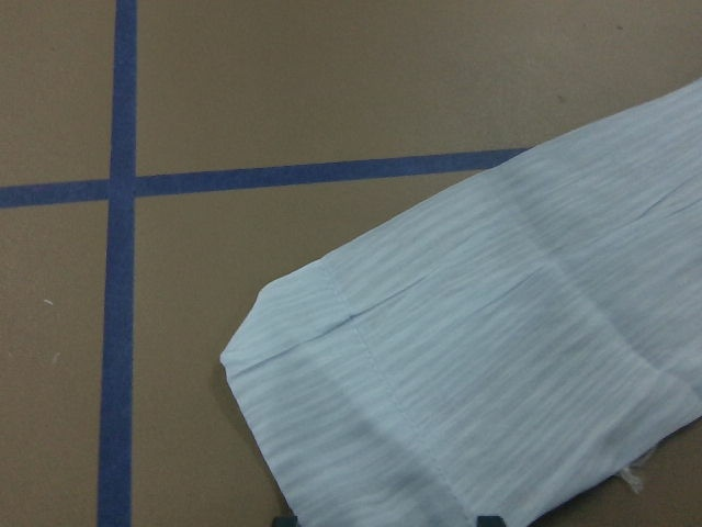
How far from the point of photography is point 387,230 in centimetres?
20.6

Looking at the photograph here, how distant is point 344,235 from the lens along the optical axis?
0.684 ft

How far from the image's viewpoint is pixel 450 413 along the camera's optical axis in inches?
6.98

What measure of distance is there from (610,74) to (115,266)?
254mm

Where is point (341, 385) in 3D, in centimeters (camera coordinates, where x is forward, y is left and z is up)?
(17.8, 0.3, -4.2)

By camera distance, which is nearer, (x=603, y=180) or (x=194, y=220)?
(x=194, y=220)

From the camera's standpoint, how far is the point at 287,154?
222 mm

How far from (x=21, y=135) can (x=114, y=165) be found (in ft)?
0.14

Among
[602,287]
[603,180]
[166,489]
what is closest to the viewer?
[166,489]

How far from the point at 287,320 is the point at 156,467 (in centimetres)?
6.4

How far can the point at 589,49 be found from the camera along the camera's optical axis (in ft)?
0.88

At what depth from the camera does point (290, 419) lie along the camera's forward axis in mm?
172

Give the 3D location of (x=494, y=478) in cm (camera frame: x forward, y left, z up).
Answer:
(17.0, -4.7, -7.0)

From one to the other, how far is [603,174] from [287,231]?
0.471ft

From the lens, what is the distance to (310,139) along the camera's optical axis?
0.742ft

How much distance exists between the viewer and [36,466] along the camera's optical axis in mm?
162

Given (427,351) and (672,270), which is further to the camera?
(672,270)

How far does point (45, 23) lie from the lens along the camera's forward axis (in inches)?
9.46

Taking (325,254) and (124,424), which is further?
(325,254)

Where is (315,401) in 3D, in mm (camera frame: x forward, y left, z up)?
(175, 12, -46)

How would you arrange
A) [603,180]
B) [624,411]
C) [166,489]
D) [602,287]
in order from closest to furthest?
[166,489]
[624,411]
[602,287]
[603,180]

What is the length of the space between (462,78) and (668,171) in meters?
0.10

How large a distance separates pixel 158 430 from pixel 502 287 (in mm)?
136
